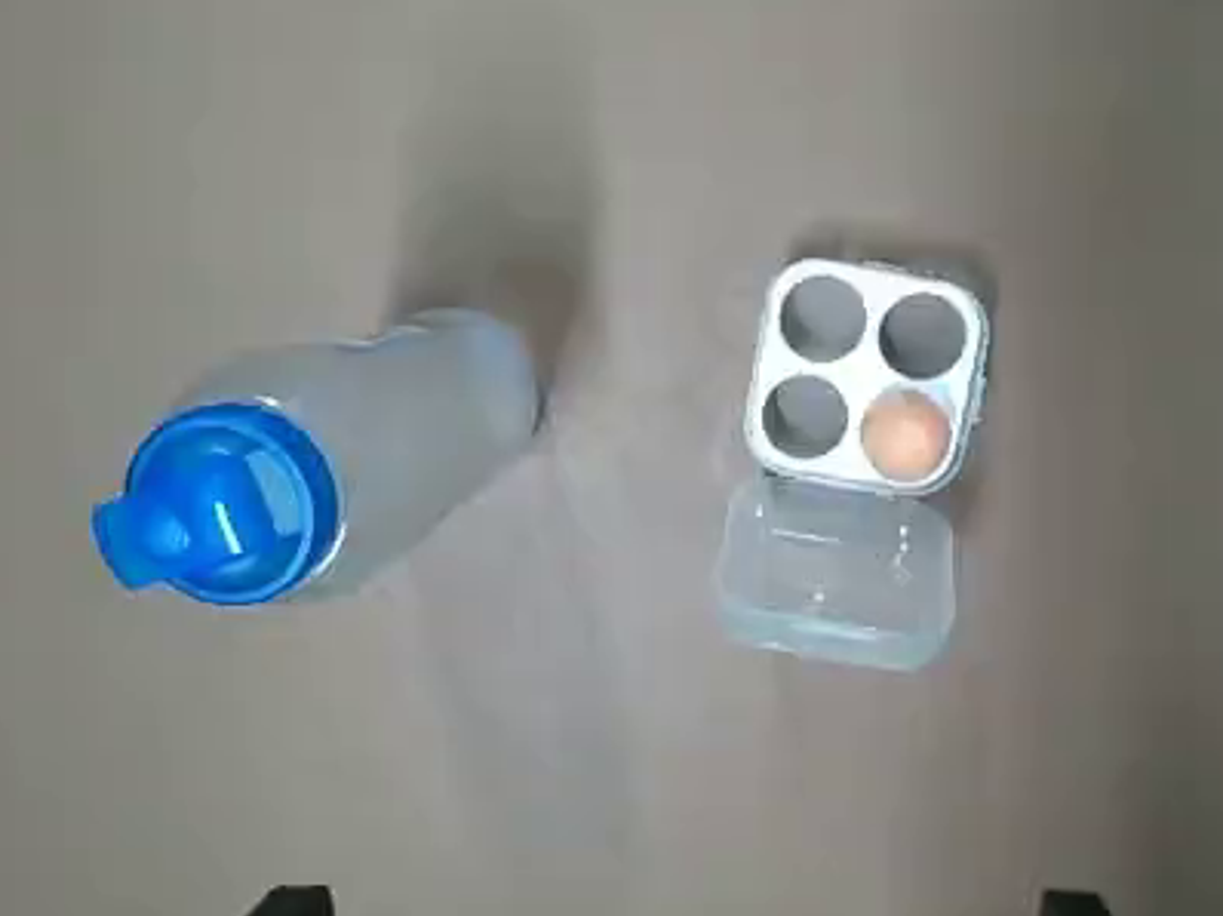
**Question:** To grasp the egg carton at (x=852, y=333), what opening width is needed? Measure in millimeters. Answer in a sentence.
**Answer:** It measures about 107 mm.

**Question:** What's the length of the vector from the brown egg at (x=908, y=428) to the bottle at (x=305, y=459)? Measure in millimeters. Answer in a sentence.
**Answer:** I'd say 276 mm.

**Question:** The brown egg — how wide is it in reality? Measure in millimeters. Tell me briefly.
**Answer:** Probably around 40 mm.

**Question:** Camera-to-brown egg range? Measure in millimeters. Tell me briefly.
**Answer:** Maybe 548 mm.

